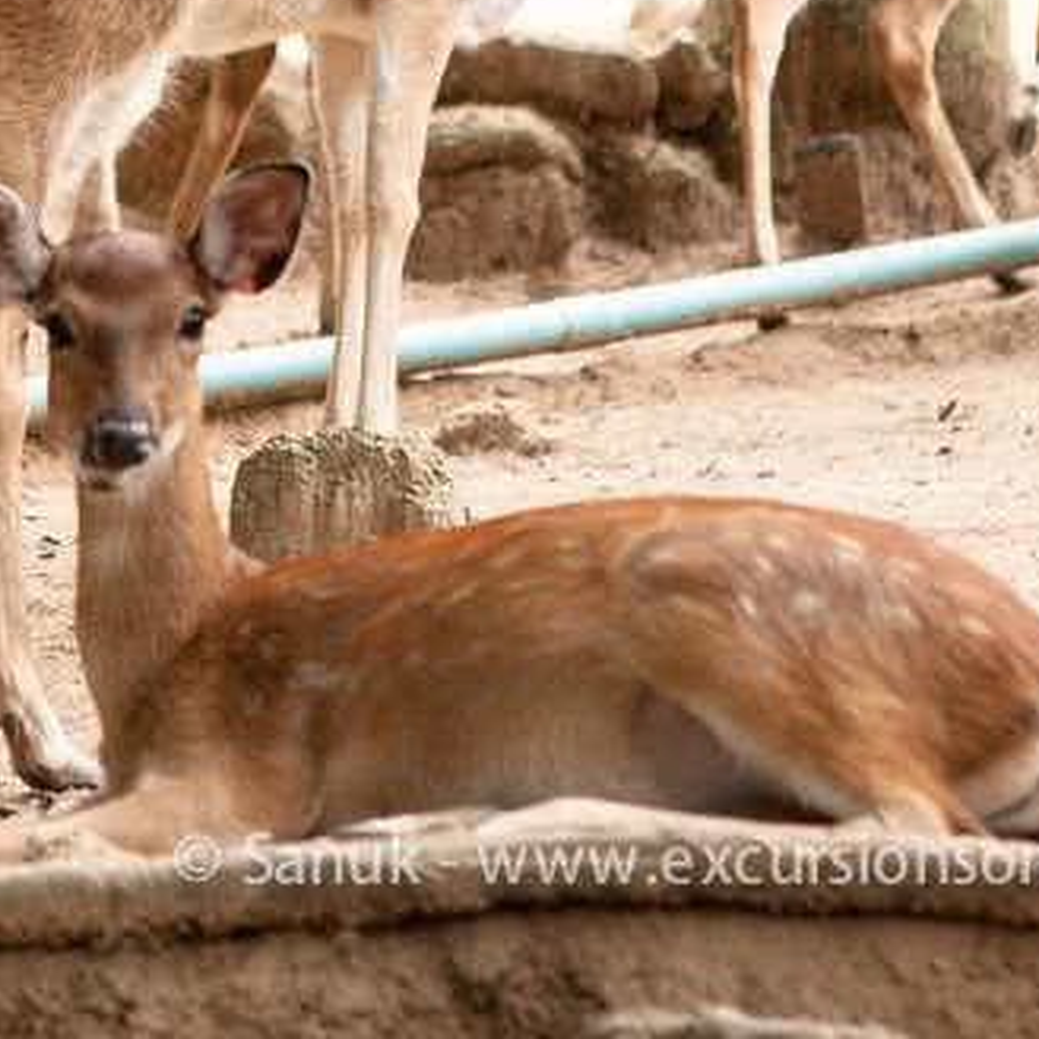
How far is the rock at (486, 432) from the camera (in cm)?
798.0
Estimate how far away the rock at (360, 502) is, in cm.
600.8
